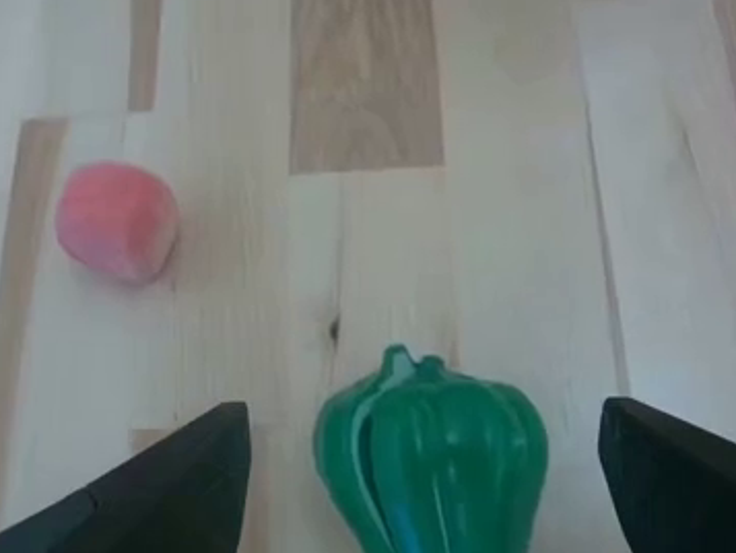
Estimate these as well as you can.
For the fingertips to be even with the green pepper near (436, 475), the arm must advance 1.8cm.
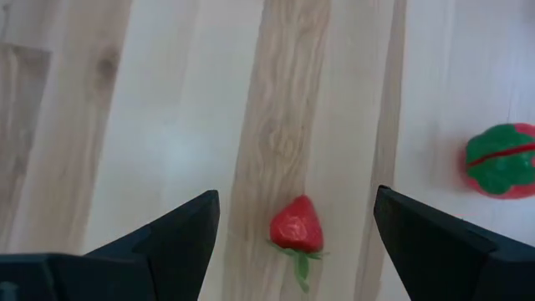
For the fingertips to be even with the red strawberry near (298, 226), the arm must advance 3.1cm.
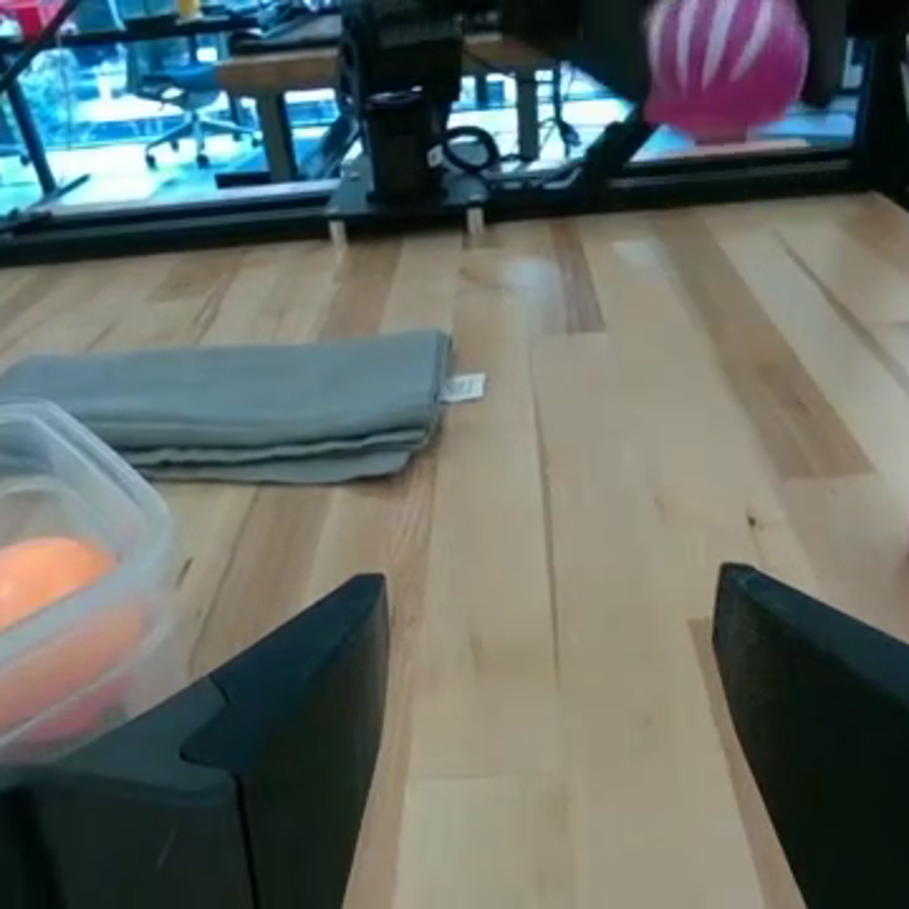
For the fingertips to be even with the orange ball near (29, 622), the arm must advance 5.3cm.
